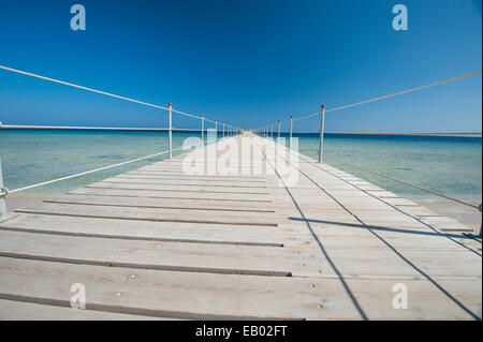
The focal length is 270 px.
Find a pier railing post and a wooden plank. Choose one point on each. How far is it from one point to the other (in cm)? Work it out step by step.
Pier railing post: pixel (321, 133), depth ~ 419.7 cm
Wooden plank: pixel (154, 213), depth ~ 205.7 cm
Gap in the image plane ~ 213.6 cm
Depth gap = 419.7 - 205.7 = 214.0 cm
Total distance = sqrt(gap in the image plane**2 + depth gap**2) = sqrt(213.6**2 + 214.0**2) = 302.4 cm
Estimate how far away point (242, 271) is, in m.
1.45
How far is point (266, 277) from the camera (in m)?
1.43
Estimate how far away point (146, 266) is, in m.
1.48
